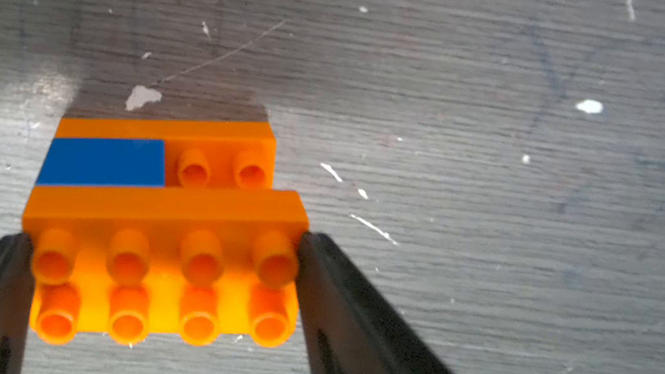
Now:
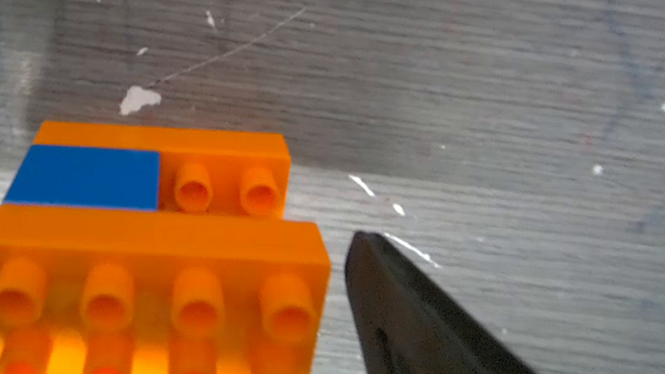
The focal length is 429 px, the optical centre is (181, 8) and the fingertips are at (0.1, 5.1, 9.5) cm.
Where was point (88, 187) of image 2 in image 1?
[102, 171]
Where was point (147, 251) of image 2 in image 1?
[159, 217]
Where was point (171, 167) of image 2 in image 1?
[175, 152]
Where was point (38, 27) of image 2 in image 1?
[56, 33]
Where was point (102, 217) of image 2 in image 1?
[116, 195]
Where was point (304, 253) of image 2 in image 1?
[287, 214]
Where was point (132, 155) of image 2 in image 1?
[141, 144]
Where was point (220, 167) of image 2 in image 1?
[217, 151]
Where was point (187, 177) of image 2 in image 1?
[189, 161]
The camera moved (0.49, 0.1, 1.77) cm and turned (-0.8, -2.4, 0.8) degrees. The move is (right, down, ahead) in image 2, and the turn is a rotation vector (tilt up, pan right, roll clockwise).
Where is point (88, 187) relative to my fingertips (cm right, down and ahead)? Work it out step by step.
Match in image 1: (102, 171)
Lens distortion: small
Without the rotation = (102, 171) rotated by (0.8, 2.4, -0.8) degrees = (123, 164)
Disparity in x = 123 - 88 = 35 px
Pixels from centre = 123 - 181 = -58 px
Depth = (focal length × move right - pixels from centre × move ahead) / disparity = (429 × 0.49 - (-58) × 1.77) / 35 = (210.21 - (-102.66)) / 35 = 312.87 / 35 = 8.9 cm
Right of the camera ≈ -1.9 cm
Down from the camera ≈ 3.5 cm
Offset = (right, down, depth) - fingertips = (-1.9, 3.5, 8.9) - (0.1, 5.1, 9.5) = (-2.0, -1.6, -0.6) cm
Between the fingers? maybe
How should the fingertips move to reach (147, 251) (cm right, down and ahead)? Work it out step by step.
Match in image 1: (159, 217)
Lens distortion: small
Without the rotation = (159, 217) rotated by (0.8, 2.4, -0.8) degrees = (180, 210)
Disparity in y = 210 - 251 = -41 px
Pixels from centre = 210 - 8 = 202 px
Depth = (focal length × move down - pixels from centre × move ahead) / disparity = (429 × 0.1 - 202 × 1.77) / (-41) = (42.9 - 357.54) / (-41) = -314.64 / (-41) = 7.7 cm
Right of the camera ≈ -0.6 cm
Down from the camera ≈ 4.1 cm
Offset = (right, down, depth) - fingertips = (-0.6, 4.1, 7.7) - (0.1, 5.1, 9.5) = (-0.7, -1.0, -1.8) cm
Between the fingers? maybe
